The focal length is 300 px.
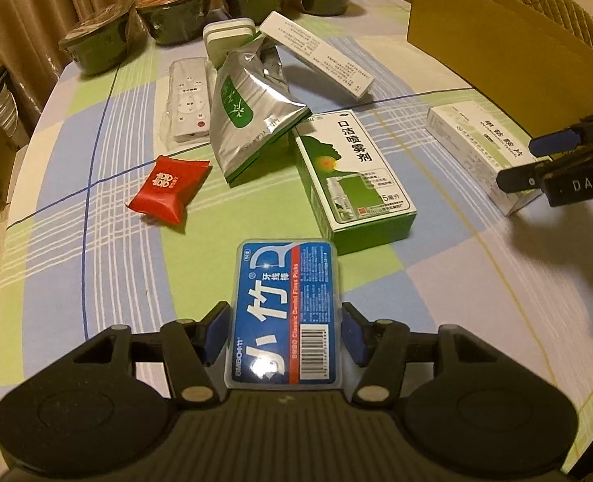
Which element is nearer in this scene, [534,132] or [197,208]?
[197,208]

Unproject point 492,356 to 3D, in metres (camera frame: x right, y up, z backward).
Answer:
(0.057, -0.033, -0.069)

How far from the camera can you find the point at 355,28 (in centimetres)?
39.7

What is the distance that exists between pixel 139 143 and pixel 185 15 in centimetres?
25.1

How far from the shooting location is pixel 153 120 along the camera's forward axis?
0.910ft

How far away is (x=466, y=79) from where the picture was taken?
0.315 m

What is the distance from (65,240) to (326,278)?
0.725ft

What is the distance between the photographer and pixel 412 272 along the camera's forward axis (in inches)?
7.30

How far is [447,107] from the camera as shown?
0.800 feet

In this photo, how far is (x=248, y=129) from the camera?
21.5 cm

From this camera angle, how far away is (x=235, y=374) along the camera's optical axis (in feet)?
0.403

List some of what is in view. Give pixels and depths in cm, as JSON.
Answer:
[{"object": "checked tablecloth", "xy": [433, 301], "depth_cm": 17.5}]

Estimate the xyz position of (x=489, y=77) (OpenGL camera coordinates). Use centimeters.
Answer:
(24.4, 20.2, -27.9)

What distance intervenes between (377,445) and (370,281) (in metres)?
0.142

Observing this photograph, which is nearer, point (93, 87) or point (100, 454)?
point (100, 454)

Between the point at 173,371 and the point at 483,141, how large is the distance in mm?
275

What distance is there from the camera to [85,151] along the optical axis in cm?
26.0

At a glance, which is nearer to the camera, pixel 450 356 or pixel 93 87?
pixel 450 356
